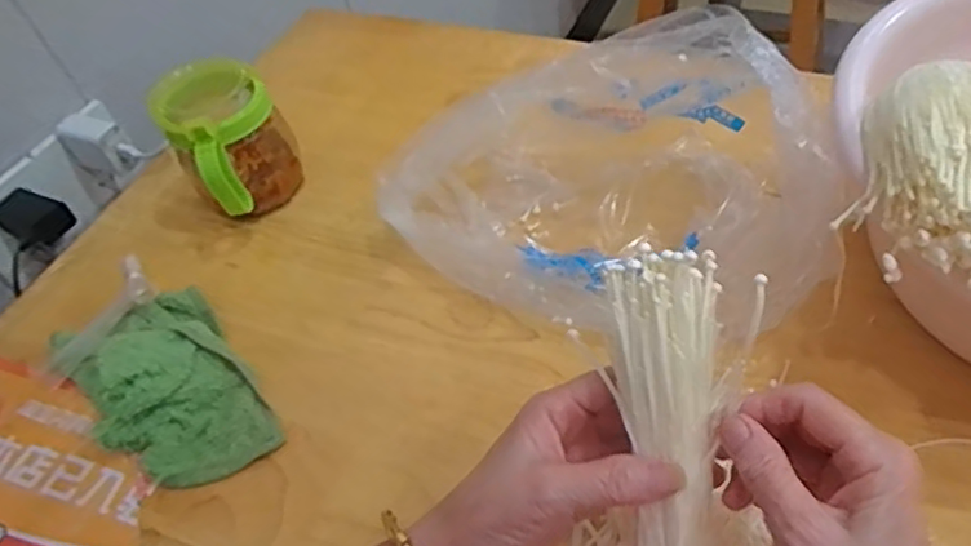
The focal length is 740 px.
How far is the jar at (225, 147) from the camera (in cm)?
56.5
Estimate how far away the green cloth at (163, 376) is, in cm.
47.8
